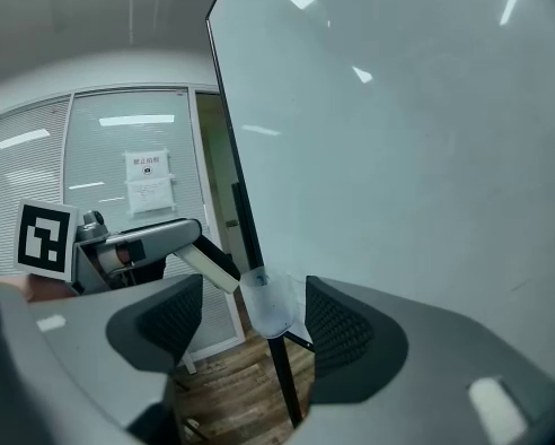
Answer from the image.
How far is point <226, 165> from me, looking through this camera? No need to be exact. Don't use digits.
one thousand four hundred eleven millimetres

I'm trying to tell which is farther from the camera, point <291, 106> or the small translucent box at pixel <270, 300>.
the small translucent box at pixel <270, 300>

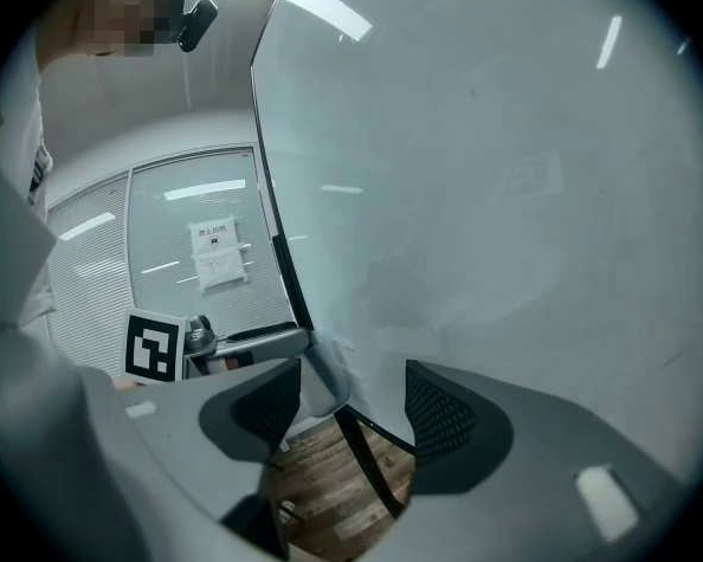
How far is point <431, 252> from me, looking through this camera? No need to be exact. Don't use digits.
ninety-seven millimetres

I'm trying to tell which is farther from the camera, the pale grey holder at pixel <326, 380> or point <265, 266>.
point <265, 266>

